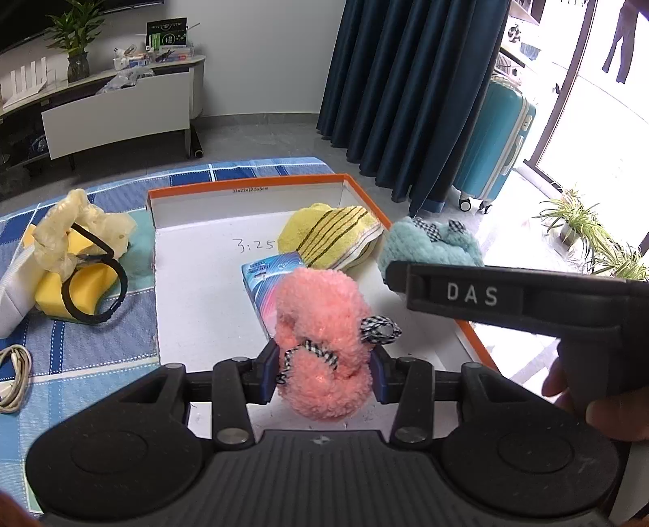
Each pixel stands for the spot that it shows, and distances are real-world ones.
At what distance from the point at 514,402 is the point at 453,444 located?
1.17 inches

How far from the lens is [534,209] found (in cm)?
159.4

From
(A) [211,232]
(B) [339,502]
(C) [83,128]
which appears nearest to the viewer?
(B) [339,502]

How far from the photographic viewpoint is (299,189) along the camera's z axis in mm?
338

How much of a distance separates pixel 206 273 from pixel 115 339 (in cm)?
10.6

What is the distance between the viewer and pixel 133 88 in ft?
2.501

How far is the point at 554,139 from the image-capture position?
1.780m

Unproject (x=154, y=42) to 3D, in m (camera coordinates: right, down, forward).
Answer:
(-0.758, -1.053, 0.891)

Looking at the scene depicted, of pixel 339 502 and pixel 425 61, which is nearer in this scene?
pixel 339 502

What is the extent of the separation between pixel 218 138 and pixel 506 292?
5.180 ft

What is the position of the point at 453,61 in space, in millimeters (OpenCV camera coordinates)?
(448, -734, 770)

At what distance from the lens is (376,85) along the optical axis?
110.6cm

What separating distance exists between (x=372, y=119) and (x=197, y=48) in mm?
945

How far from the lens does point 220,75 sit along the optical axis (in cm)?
124.5

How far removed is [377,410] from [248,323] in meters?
0.123

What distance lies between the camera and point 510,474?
42 mm

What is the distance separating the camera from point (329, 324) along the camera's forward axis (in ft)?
0.377

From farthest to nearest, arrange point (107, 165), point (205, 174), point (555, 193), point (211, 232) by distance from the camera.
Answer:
point (555, 193) > point (107, 165) > point (205, 174) > point (211, 232)

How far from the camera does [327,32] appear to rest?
1.241 metres

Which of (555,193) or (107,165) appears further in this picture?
(555,193)

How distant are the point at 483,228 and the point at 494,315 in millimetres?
1371

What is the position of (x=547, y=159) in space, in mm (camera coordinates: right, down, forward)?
(1926, -1004, 1911)

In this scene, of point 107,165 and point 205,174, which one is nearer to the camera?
point 205,174
